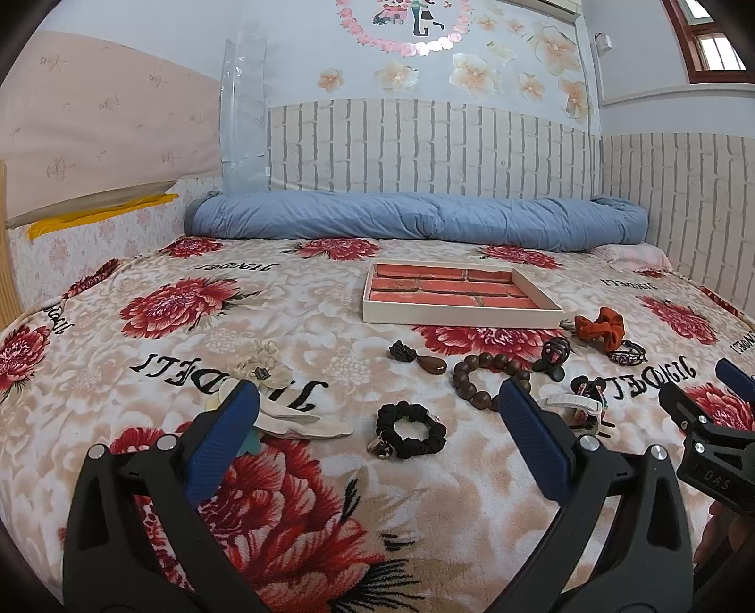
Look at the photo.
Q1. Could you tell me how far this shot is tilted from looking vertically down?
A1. 65°

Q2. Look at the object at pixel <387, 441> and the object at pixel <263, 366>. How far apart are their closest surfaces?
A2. 10.4 cm

